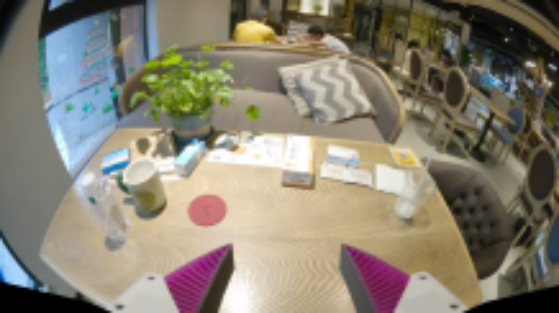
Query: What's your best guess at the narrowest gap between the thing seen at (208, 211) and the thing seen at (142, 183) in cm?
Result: approx. 5 cm
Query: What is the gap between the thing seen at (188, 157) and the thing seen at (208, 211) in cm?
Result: approx. 9 cm
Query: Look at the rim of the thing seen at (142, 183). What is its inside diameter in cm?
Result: approx. 8 cm
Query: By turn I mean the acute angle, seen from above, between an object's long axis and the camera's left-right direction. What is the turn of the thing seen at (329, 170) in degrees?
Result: approx. 12 deg
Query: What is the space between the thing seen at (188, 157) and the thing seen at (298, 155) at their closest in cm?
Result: approx. 23 cm
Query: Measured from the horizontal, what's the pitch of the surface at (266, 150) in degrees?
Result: approx. 0 deg
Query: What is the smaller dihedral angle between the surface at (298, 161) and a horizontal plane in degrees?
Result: approx. 2 deg
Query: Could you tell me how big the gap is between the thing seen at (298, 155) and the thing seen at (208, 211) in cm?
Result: approx. 15 cm
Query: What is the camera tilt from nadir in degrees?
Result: approx. 53 deg
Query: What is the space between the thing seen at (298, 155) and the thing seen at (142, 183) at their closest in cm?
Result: approx. 28 cm
